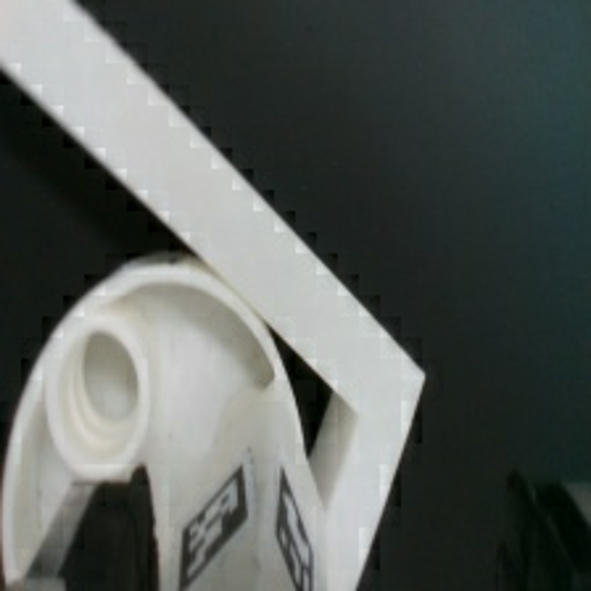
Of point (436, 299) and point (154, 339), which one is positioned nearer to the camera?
point (154, 339)

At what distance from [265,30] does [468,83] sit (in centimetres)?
9.0

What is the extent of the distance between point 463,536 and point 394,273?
8.2 centimetres

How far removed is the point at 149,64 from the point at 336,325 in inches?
3.52

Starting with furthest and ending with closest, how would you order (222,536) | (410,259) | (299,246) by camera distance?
(410,259) > (299,246) > (222,536)

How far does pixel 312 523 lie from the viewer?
13.3cm

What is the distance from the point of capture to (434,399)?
7.57 inches

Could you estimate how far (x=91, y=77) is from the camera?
128mm

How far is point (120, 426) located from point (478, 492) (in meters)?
0.161

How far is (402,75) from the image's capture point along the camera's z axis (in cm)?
17.7

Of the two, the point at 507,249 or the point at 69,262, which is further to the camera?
the point at 507,249

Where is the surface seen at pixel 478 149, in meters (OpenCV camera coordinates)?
(0.080, -0.036, 0.187)

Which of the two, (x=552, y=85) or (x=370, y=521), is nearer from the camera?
(x=370, y=521)

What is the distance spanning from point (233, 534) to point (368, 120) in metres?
0.113

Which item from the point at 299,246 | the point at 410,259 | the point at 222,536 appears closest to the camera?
the point at 222,536

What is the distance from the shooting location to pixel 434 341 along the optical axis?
0.190m

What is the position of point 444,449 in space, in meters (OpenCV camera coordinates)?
(0.068, 0.042, 0.195)

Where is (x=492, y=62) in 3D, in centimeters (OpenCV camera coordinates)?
(8.5, -5.7, 18.5)

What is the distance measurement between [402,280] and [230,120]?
8.3 cm

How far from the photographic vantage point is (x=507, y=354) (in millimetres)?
198

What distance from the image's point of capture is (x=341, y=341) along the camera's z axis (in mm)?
153

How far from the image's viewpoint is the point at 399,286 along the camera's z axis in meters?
0.185

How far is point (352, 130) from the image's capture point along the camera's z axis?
6.89 inches
